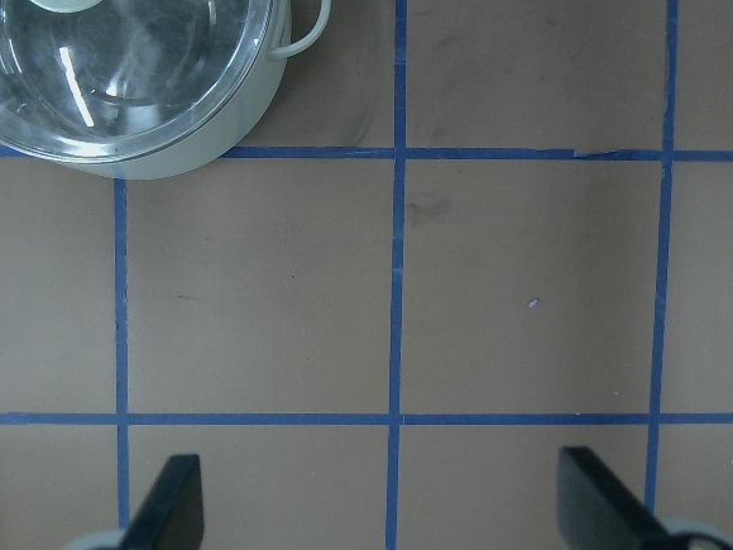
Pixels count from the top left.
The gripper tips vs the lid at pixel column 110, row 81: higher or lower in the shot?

In the shot, the gripper tips appear lower than the lid at pixel column 110, row 81.

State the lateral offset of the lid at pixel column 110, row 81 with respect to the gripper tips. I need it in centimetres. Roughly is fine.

About 18 cm to the left.

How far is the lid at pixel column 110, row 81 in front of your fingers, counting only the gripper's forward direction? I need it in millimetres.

Something like 285 mm.

